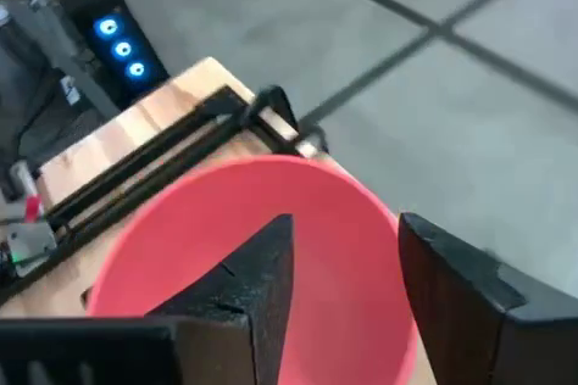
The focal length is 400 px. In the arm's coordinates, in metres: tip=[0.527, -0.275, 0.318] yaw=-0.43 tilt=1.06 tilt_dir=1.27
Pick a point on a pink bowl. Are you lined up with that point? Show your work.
Pink bowl: at (350, 340)
Going straight down, the gripper lands at: (385, 348)
Offset right in the picture ≈ -0.019 m
Offset up in the picture ≈ 0.011 m
Picture right, in the arm's axes = (cos(yaw), sin(yaw)) = (cos(-0.43), sin(-0.43)) = (0.909, -0.417)
Picture up, in the arm's axes = (-sin(yaw), cos(yaw)) = (0.417, 0.909)
Move = offset right · picture right + offset up · picture up = -0.019 · (0.909, -0.417) + 0.011 · (0.417, 0.909) = (-0.013, 0.018) m
New position = tip + move = (0.527, -0.275) + (-0.013, 0.018) = (0.514, -0.257) m
Length of the move = √((-0.013)² + 0.018²) = 0.022 m
Lined up (within 0.02 m)? 0.022 ≥ 0.02, so no
